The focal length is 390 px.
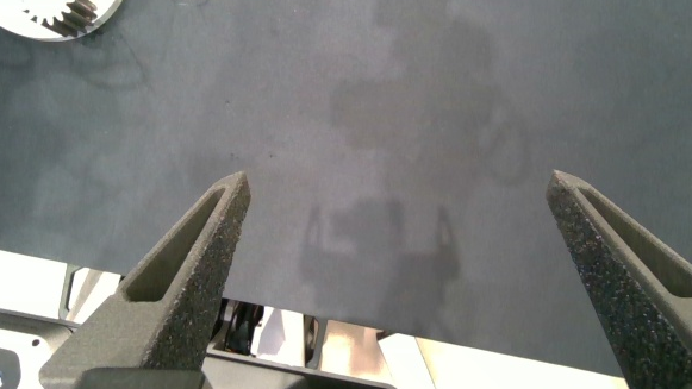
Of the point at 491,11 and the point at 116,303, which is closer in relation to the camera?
the point at 116,303

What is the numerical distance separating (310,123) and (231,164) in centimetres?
7.5

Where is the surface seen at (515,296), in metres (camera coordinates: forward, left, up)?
(0.319, -0.143, -0.087)

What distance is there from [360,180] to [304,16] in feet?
0.476

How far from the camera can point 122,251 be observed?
0.334 meters

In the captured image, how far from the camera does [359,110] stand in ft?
1.065

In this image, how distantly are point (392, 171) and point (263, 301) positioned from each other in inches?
6.09

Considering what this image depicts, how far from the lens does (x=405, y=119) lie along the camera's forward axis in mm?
323

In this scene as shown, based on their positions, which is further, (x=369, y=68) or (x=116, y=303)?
(x=369, y=68)

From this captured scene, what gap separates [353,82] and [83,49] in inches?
8.97

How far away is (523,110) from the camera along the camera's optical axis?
319 millimetres

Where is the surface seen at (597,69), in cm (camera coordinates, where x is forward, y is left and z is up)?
(31.6, -21.1, 10.5)

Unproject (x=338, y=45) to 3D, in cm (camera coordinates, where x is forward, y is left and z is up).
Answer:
(32.5, 0.6, 12.4)

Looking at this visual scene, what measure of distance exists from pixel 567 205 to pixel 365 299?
9.34 inches

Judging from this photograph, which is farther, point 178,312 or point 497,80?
point 497,80

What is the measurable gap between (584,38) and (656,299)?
0.318 m

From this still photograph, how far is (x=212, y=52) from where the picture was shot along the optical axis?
32.9cm

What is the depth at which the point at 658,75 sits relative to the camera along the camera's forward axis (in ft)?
1.029

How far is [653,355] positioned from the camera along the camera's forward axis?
0.245ft

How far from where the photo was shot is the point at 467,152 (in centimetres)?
32.1

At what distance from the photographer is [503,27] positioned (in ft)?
1.047
